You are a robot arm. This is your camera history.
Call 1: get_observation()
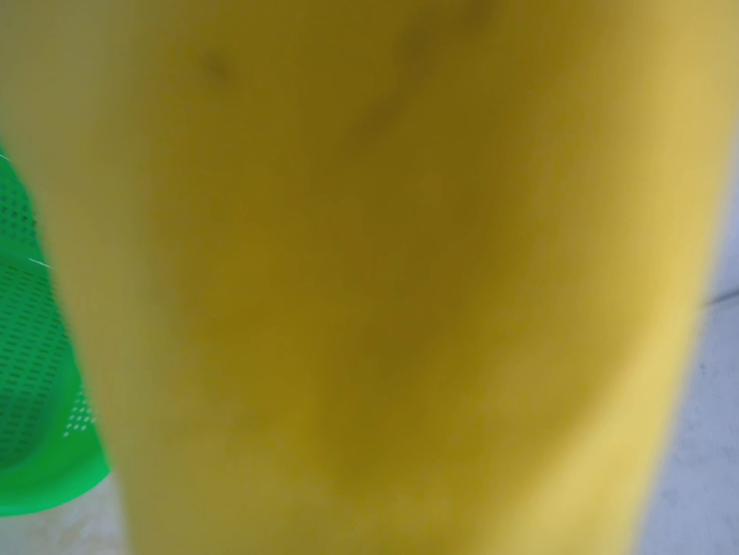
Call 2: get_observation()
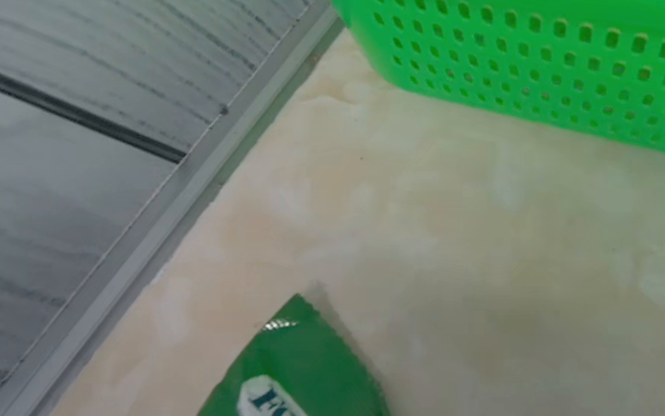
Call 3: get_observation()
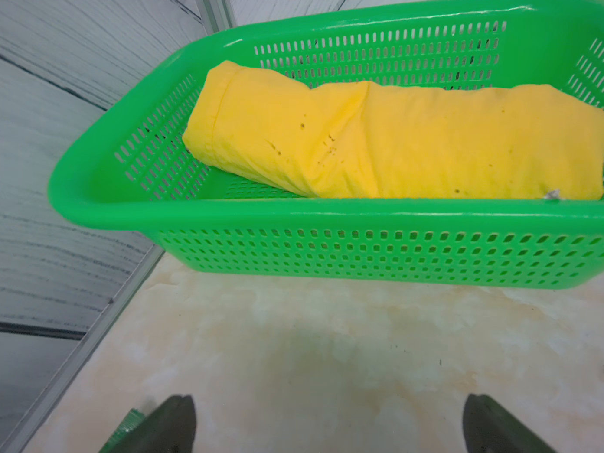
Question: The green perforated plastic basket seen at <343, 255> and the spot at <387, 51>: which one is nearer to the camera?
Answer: The green perforated plastic basket seen at <343, 255>.

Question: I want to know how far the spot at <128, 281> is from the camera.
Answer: Approximately 282 mm.

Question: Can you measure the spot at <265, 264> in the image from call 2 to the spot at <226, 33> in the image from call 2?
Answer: Approximately 131 mm.

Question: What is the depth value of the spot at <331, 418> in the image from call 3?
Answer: Approximately 157 mm.

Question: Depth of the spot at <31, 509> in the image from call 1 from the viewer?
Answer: Approximately 184 mm.

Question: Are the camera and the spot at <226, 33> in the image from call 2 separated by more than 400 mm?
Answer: No.

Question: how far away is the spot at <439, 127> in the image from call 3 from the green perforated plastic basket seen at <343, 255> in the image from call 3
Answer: Approximately 103 mm.

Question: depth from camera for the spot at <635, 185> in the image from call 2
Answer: Approximately 172 mm.

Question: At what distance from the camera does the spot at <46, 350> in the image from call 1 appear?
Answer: Approximately 282 mm.

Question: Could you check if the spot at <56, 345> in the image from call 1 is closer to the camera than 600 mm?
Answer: Yes.

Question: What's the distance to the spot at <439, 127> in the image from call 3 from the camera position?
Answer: Approximately 189 mm.

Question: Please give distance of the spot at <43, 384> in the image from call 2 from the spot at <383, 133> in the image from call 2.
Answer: Approximately 178 mm.

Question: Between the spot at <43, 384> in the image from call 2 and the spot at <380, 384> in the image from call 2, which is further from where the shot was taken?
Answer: The spot at <43, 384> in the image from call 2.

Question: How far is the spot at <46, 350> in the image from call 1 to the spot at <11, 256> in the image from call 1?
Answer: Approximately 99 mm.

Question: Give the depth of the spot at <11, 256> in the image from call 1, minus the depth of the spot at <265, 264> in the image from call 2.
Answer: 86 mm.

